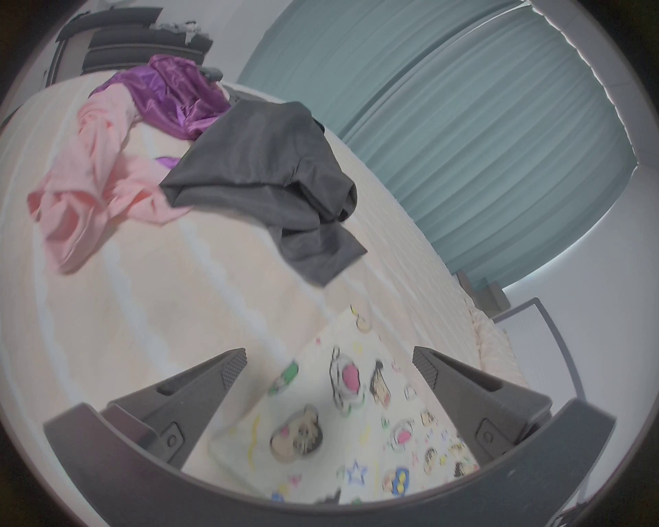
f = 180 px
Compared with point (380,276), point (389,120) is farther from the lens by 67.3 cm.
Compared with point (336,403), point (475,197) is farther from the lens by 83.4 cm.
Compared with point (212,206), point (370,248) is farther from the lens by 18.4 cm.
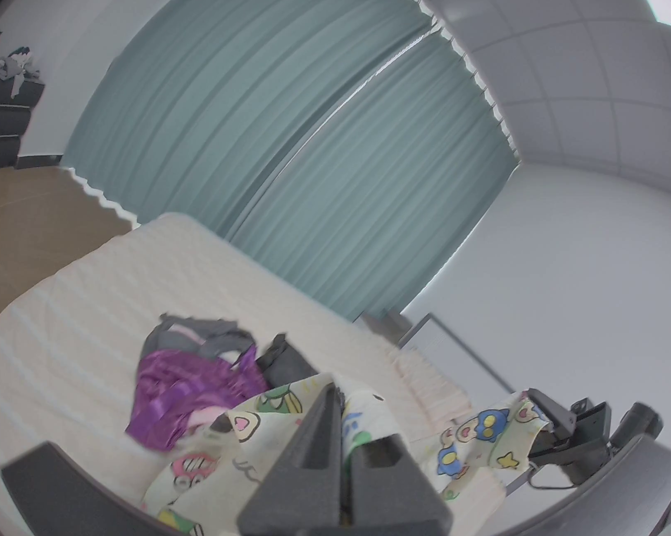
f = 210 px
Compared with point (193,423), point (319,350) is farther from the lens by 65.0 cm.
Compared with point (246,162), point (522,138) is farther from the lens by 28.8 cm.
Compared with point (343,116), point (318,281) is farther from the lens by 45.0 cm.
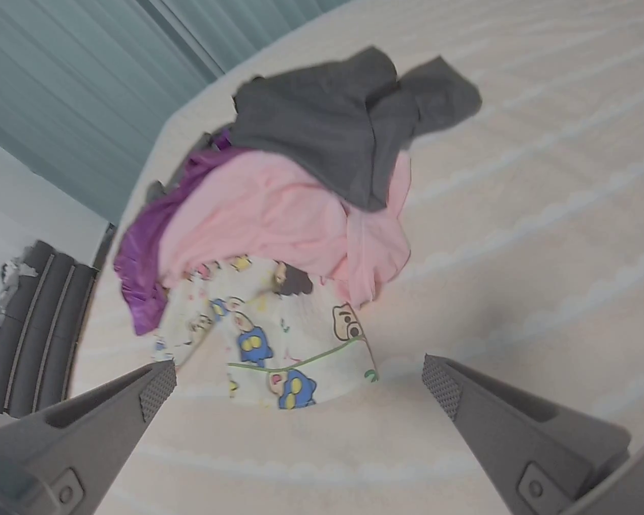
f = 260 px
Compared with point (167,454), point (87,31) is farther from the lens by 47.6 cm.
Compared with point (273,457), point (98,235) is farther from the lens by 149.0 cm.
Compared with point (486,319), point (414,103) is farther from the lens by 11.0 cm.
